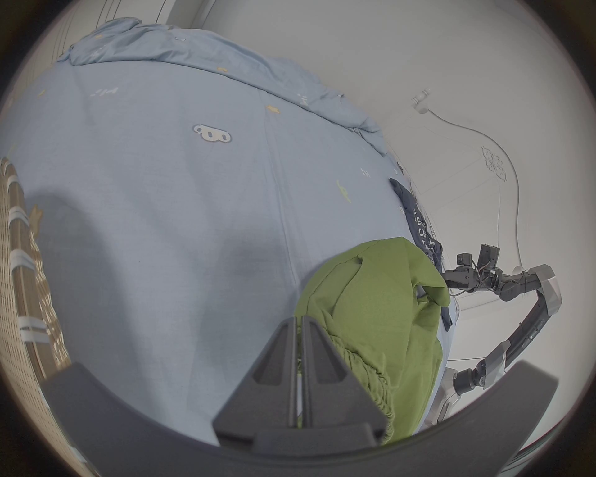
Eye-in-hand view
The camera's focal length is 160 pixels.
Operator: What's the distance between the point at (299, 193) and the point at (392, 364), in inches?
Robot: 9.4 in
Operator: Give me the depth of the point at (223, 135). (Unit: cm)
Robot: 17.9 cm
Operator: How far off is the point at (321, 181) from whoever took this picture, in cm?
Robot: 26.5 cm
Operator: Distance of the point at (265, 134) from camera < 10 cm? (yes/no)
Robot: no
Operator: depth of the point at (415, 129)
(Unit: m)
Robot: 0.822 m
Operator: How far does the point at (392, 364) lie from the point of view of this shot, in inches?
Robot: 5.2 in
